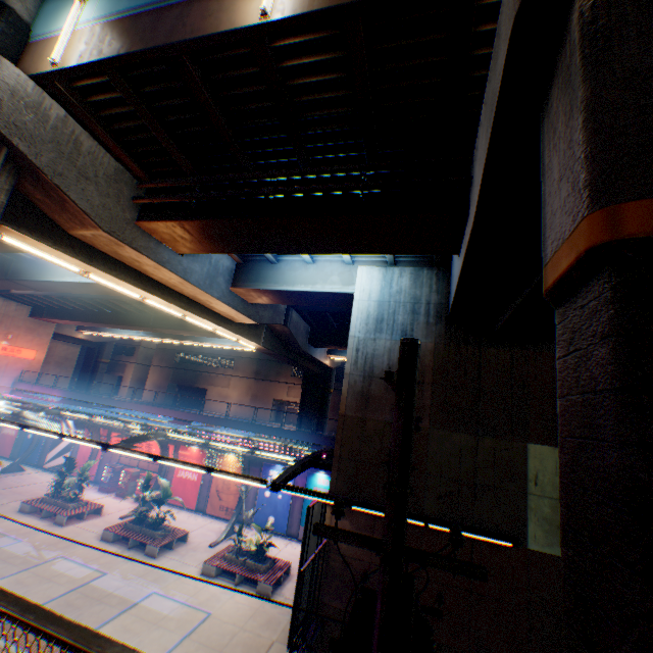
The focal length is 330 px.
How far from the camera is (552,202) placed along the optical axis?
3.68 m

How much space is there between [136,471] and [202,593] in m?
14.7

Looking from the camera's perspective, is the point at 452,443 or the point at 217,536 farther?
the point at 217,536

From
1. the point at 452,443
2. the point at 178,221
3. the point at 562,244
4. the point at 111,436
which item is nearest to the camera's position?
the point at 562,244

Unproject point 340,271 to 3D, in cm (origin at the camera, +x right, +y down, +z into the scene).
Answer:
(58, -232, 1386)

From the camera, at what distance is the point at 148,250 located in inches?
418

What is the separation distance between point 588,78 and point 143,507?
24567 mm

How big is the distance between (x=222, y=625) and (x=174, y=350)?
47220 millimetres

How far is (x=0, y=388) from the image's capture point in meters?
24.5

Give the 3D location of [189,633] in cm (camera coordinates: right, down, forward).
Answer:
(-532, 1189, 1266)

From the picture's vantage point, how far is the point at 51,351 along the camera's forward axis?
39781 mm

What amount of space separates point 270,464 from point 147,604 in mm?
11060

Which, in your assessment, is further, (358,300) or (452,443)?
(358,300)

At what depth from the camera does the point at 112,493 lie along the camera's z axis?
2641 centimetres

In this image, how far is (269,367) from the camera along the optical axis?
49.2 m

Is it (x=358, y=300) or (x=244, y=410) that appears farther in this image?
(x=244, y=410)

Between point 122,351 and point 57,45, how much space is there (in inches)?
2361

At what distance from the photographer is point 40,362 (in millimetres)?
36062

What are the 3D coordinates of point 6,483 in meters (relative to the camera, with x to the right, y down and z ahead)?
(-24.72, 12.10, 25.23)

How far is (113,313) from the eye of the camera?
1249 inches

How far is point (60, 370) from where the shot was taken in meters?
40.9

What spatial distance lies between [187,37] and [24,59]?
15.5 feet

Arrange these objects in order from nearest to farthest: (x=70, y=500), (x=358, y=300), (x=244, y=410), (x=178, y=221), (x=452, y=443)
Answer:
1. (x=178, y=221)
2. (x=452, y=443)
3. (x=358, y=300)
4. (x=70, y=500)
5. (x=244, y=410)
